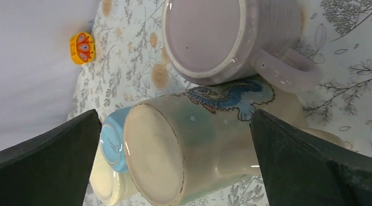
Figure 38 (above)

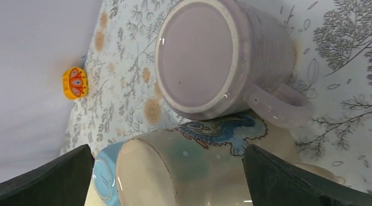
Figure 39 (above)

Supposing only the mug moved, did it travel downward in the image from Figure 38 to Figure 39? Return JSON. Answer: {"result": "yes"}
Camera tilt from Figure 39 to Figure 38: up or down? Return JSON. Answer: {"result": "down"}
